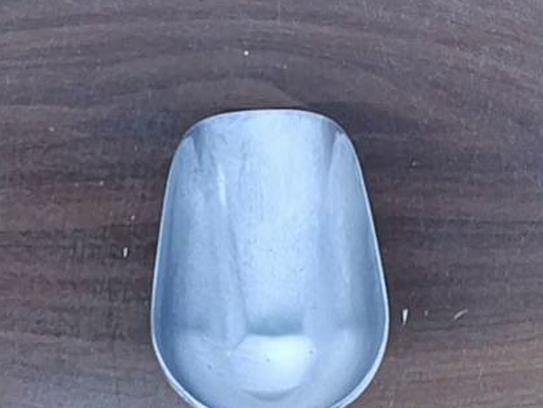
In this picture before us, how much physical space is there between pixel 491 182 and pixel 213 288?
4.75 inches

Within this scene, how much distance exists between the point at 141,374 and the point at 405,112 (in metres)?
0.144

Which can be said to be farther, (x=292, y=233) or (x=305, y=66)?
(x=305, y=66)

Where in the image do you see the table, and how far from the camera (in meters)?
(522,58), 0.180 meters

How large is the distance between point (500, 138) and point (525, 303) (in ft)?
0.230

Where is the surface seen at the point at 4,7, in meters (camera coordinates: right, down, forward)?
(-0.128, -0.095, 0.174)

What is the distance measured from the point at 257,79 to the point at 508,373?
0.157m

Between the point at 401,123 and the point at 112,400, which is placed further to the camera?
the point at 401,123

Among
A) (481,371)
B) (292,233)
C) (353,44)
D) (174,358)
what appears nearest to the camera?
(174,358)

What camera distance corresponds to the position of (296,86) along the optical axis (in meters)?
0.172

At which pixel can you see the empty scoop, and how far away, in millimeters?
[270, 269], 130 millimeters

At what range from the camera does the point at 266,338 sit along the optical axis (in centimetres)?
11.9

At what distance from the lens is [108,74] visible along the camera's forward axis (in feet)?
0.555

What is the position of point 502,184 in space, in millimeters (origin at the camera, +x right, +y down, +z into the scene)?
(96, -8, 169)

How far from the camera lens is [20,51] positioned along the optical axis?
0.557ft

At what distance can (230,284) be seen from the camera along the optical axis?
0.126 meters

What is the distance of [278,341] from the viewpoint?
0.119 m

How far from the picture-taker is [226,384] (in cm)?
10.3

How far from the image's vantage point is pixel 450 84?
0.175 m
